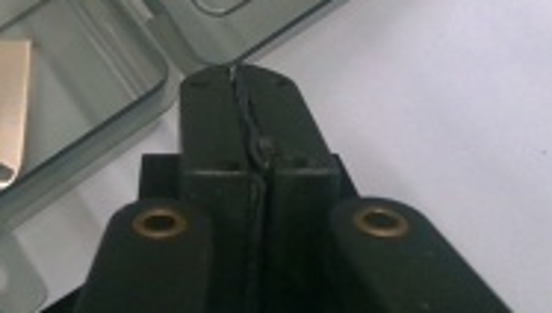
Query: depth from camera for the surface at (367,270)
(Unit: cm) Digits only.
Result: 6.6
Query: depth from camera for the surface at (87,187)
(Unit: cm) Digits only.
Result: 15.8
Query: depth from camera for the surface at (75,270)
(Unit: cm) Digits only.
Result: 15.5
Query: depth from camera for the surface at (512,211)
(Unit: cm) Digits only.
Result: 17.7
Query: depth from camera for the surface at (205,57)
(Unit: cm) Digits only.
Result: 16.8
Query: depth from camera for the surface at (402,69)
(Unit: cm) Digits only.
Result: 18.0
